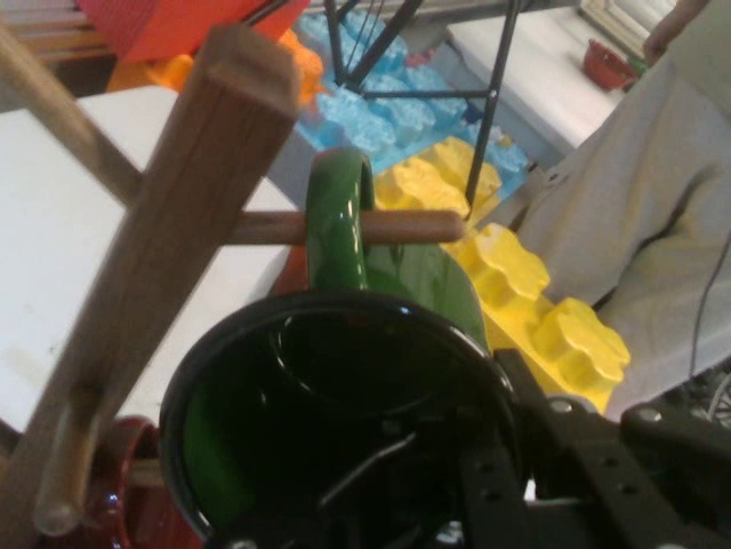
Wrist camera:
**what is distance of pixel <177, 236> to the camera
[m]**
Looks like 0.168 meters.

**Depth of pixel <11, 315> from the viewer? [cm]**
Maybe 43.1 centimeters.

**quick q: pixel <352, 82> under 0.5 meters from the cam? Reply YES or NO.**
NO

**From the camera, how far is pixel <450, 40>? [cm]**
I'd say 133.6 centimeters.

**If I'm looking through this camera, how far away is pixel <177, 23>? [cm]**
The depth is 76.1 centimeters.

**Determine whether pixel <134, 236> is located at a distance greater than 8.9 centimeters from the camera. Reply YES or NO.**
YES

